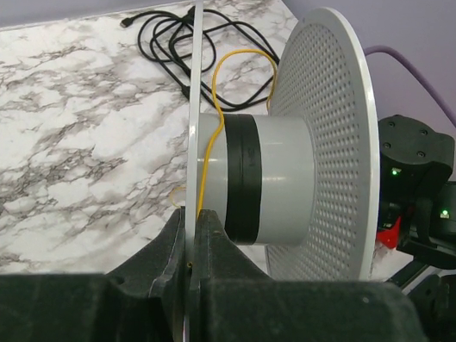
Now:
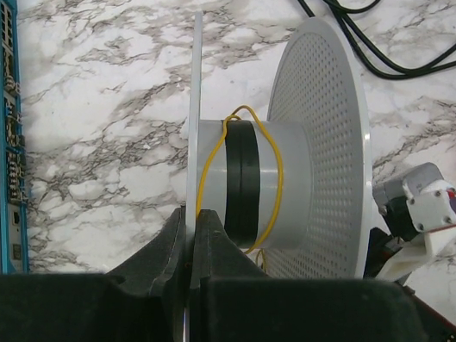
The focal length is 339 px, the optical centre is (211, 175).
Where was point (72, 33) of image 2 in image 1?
out of view
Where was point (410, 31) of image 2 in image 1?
[234, 83]
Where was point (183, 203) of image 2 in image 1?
[102, 203]
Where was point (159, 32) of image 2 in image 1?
[64, 88]
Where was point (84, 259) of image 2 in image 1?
[27, 256]
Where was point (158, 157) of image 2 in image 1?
[77, 174]
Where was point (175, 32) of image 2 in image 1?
[76, 87]
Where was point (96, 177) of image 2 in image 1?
[27, 194]
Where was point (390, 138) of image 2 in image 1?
hidden
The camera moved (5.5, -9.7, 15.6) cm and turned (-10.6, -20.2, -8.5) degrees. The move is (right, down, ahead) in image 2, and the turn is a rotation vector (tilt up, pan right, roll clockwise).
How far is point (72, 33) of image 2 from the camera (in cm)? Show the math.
Match in image 1: out of view, so can't triangulate
Estimated depth ≈ 43.9 cm
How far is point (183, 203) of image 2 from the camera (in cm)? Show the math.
Match in image 1: (102, 203)
Lens distortion: small
Without the rotation = (102, 203) rotated by (10.6, 20.2, 8.5) degrees = (227, 133)
Disparity in y = 133 − 203 = -70 px
Pixels from centre = 133 − 175 = -42 px
Depth = (focal length × move down − pixels from centre × move ahead) / disparity = (339 × (-9.7) − (-42) × 15.6) / (-70) = (-3288.3 − (-655.2)) / (-70) = -2633.1 / (-70) = 37.6 cm
